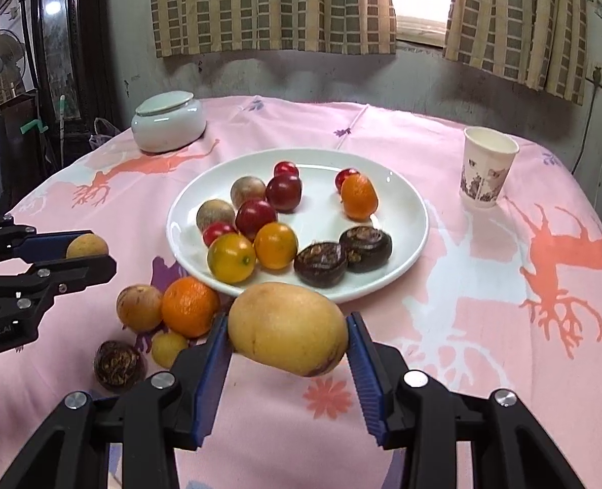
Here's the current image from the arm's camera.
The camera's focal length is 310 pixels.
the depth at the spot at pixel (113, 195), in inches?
Approx. 15.2 inches.
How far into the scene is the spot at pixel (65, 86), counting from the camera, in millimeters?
Approx. 1071 millimeters.
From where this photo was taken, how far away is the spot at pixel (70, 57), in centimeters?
Approx. 94.7 centimeters.
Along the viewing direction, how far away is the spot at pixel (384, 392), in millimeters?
Approx. 73 millimeters.
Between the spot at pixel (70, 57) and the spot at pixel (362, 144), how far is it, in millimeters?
Approx. 1442 millimeters.
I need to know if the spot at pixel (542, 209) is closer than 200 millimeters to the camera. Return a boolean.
False
